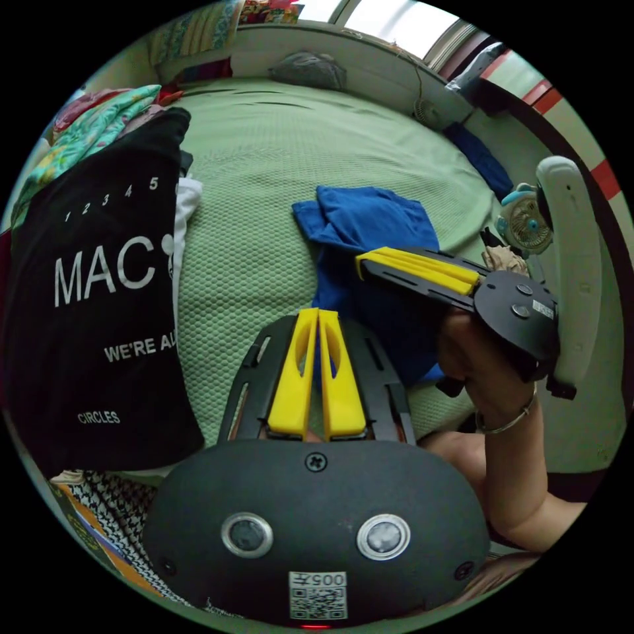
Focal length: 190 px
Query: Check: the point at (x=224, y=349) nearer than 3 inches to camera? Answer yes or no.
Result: no
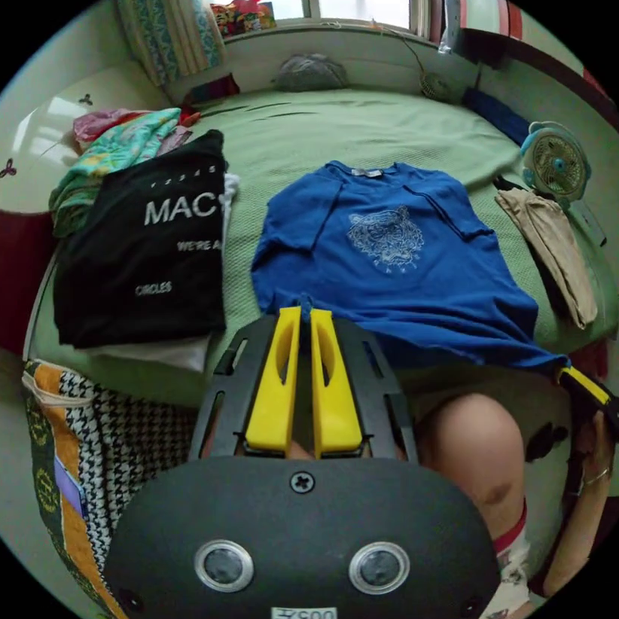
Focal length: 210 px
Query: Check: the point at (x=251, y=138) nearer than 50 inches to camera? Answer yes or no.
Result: yes
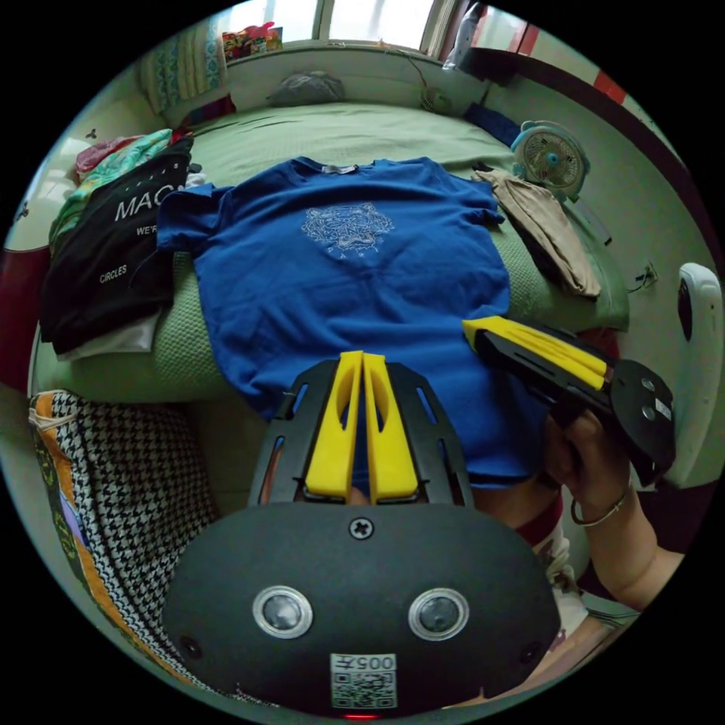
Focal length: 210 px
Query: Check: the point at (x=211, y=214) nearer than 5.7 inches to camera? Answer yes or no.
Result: no
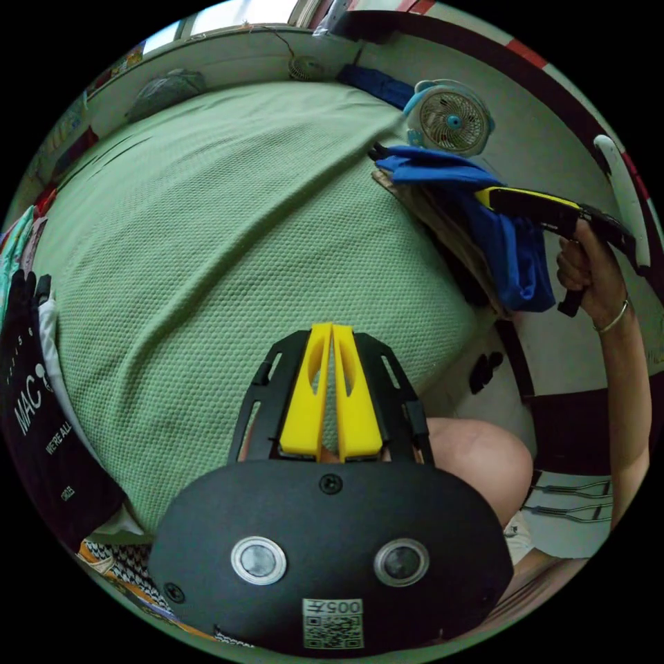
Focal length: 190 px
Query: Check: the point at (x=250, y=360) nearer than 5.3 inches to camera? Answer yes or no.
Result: no
